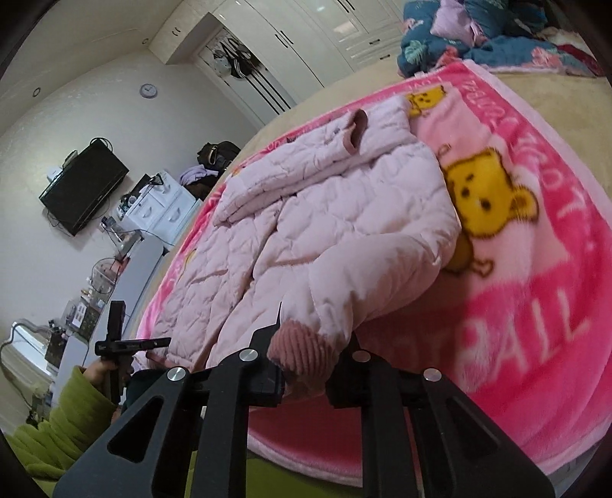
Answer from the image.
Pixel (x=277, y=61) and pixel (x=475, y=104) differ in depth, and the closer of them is pixel (x=475, y=104).
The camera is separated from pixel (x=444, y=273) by 18.1 cm.
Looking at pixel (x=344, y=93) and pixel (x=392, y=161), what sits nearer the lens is pixel (x=392, y=161).
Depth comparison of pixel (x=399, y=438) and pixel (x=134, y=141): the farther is pixel (x=134, y=141).
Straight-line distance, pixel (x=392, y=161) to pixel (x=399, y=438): 31.6 cm.
